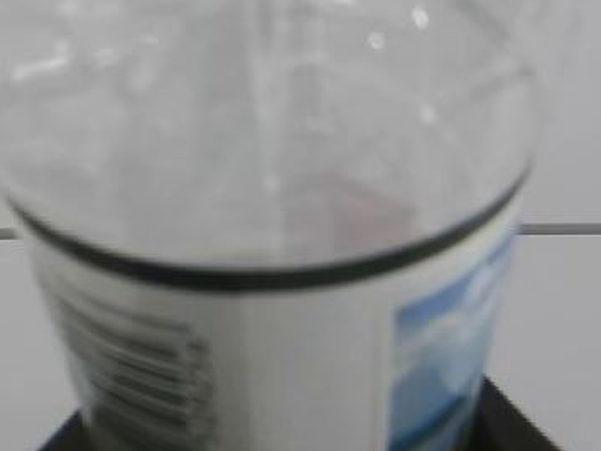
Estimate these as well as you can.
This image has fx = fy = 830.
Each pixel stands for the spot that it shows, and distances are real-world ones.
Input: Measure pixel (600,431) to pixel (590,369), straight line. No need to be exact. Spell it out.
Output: Three centimetres
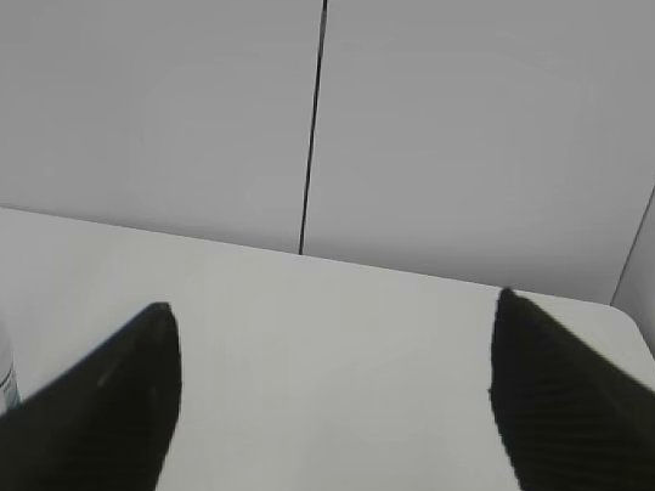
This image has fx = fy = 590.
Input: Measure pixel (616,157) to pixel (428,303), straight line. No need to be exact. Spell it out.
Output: Twenty-five centimetres
